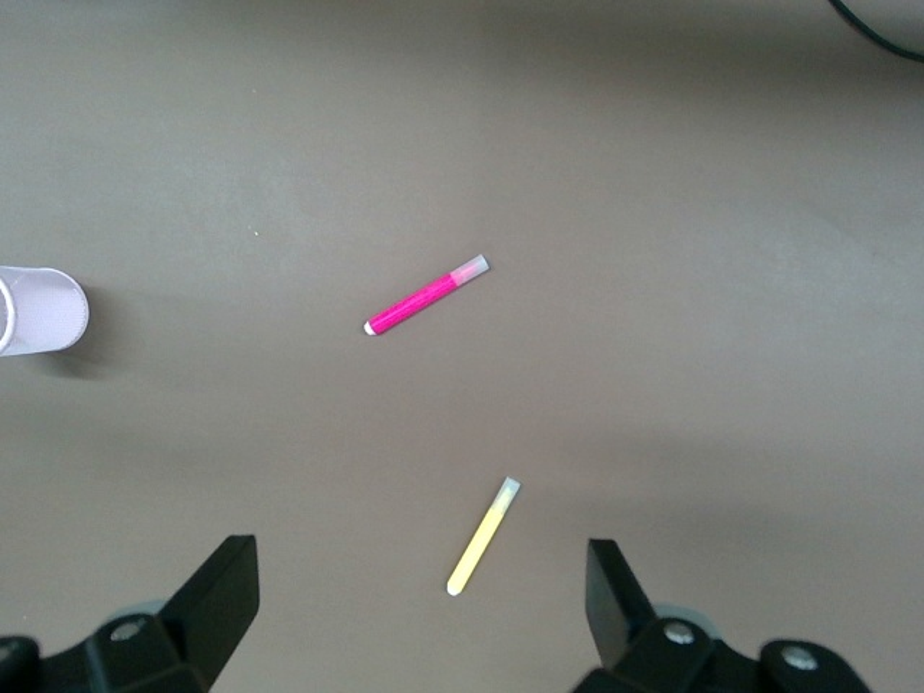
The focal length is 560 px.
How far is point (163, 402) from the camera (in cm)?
55.8
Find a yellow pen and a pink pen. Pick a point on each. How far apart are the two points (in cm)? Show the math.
Yellow pen: pixel (482, 537), depth: about 56.0 cm
Pink pen: pixel (426, 295), depth: about 54.1 cm
Gap across the image: about 24.8 cm
Depth gap = 56.0 - 54.1 = 1.9 cm
Straight-line distance = sqrt(gap across the image^2 + depth gap^2) = sqrt(24.8^2 + 1.9^2) = 24.9 cm
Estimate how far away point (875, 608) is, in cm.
56.5
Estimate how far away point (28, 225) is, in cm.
54.6
